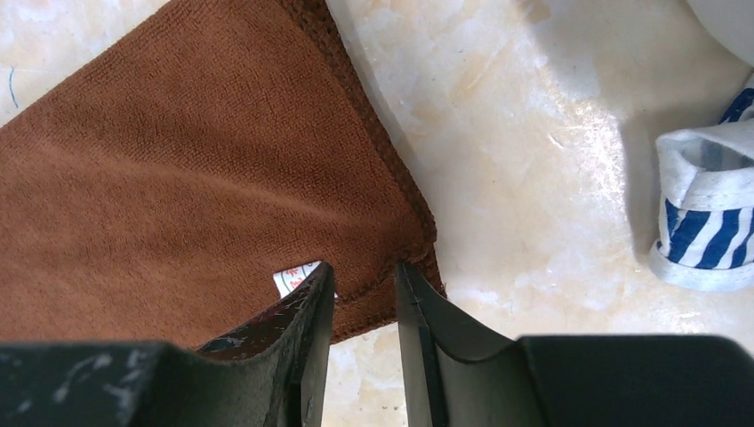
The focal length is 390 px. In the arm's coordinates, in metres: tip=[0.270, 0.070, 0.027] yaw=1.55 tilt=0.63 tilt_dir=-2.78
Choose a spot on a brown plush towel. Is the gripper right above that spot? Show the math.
Brown plush towel: at (203, 169)
Going straight down, the gripper lands at: (373, 259)
Offset right in the image: about -0.072 m
Offset up in the image: about 0.035 m
Image right, in the arm's axes = (cos(yaw), sin(yaw)) = (cos(1.55), sin(1.55)) = (0.021, 1.000)
Image up, in the arm's axes = (-sin(yaw), cos(yaw)) = (-1.000, 0.021)
Move = offset right * image right + offset up * image up = -0.072 * (0.021, 1.000) + 0.035 * (-1.000, 0.021) = (-0.037, -0.071) m
Target = tip + move = (0.270, 0.070) + (-0.037, -0.071) = (0.233, -0.001) m
Distance to move = sqrt((-0.037)^2 + (-0.071)^2) = 0.080 m
Lined up (within 0.02 m)? 0.080 >= 0.02, so no
